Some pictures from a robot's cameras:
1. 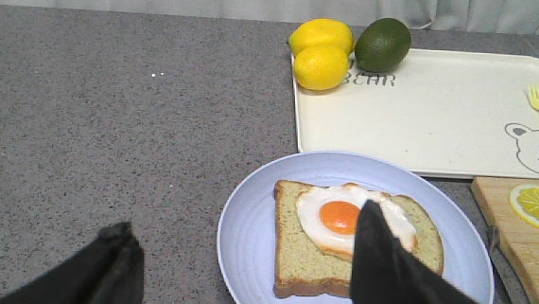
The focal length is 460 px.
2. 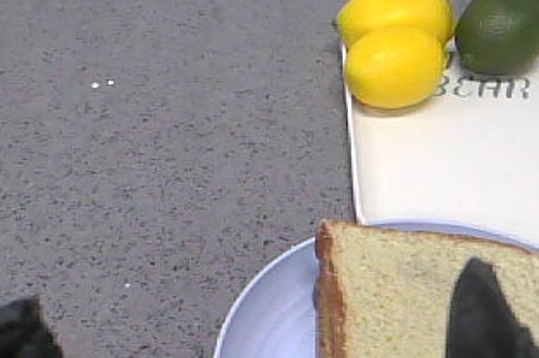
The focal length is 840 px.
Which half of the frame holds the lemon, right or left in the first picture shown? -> right
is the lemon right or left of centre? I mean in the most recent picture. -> right
